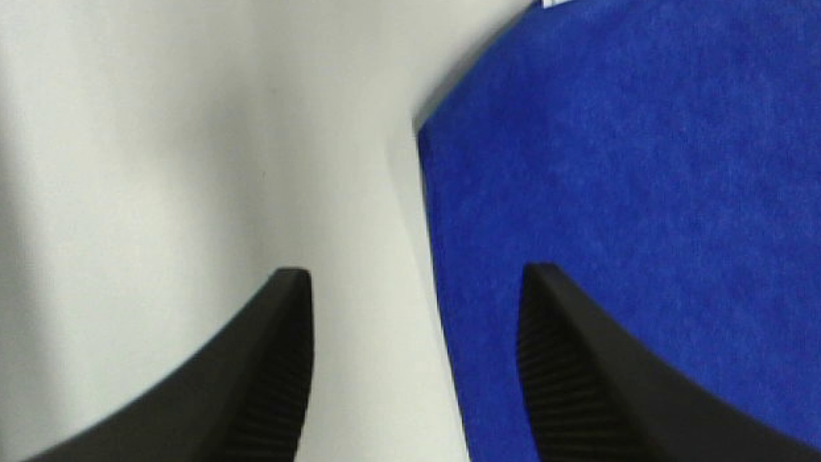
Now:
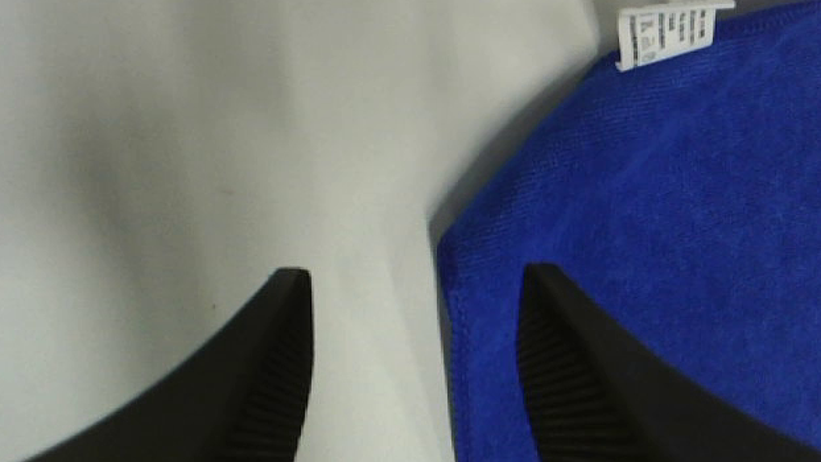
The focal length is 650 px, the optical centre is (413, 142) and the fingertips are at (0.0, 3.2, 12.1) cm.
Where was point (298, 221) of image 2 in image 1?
[322, 111]
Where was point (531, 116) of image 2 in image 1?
[483, 43]
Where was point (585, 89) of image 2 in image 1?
[522, 23]
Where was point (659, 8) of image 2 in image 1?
out of view
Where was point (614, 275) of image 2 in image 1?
[554, 169]
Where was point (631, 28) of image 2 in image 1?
out of view
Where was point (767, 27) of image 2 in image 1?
out of view
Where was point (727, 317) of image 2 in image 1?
[649, 210]
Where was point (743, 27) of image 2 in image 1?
out of view
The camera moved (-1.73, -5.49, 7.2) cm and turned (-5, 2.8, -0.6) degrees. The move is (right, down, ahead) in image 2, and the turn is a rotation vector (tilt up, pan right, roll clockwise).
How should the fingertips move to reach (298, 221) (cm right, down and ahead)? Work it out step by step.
In image 1: (322, 111)
Lens distortion: small
With the camera's turn undone = (322, 111) rotated by (5, -2.8, 0.6) degrees = (289, 52)
Disparity in y = 52 - 221 = -169 px
Pixels from centre = 52 - 142 = -90 px
Depth = (focal length · move down - pixels from centre · move ahead) / disparity = (650 · (-5.49) - (-90) · 7.2) / (-169) = (-3568.5 - (-648)) / (-169) = -2920.5 / (-169) = 17.3 cm
Right of the camera = (x - centre x) · depth / focal length = (298 - 413) · 17.3 / 650 = -3.1 cm
Down from the camera = (y - centre y) · depth / focal length = (221 - 142) · 17.3 / 650 = 2.1 cm
Offset = (right, down, depth) - fingertips = (-3.1, 2.1, 17.3) - (0.0, 3.2, 12.1) = (-3.1, -1.1, 5.2) cm
Would closing now pinch that exact spot? no
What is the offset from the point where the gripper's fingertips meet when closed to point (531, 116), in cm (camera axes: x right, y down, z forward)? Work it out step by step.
In image 1: (483, 43)
Lens distortion: small
With the camera's turn undone = (483, 43) rotated by (5, -2.8, 0.6) degrees = (453, -15)
Disparity in y = -15 - 116 = -131 px
Pixels from centre = -15 - 142 = -157 px
Depth = (focal length · move down - pixels from centre · move ahead) / disparity = (650 · (-5.49) - (-157) · 7.2) / (-131) = (-3568.5 - (-1130.4)) / (-131) = -2438.1 / (-131) = 18.6 cm
Right of the camera = (x - centre x) · depth / focal length = (531 - 413) · 18.6 / 650 = 3.4 cm
Down from the camera = (y - centre y) · depth / focal length = (116 - 142) · 18.6 / 650 = -0.7 cm
Offset = (right, down, depth) - fingertips = (3.4, -0.7, 18.6) - (0.0, 3.2, 12.1) = (3.4, -3.9, 6.5) cm
Would closing now pinch that exact spot? no
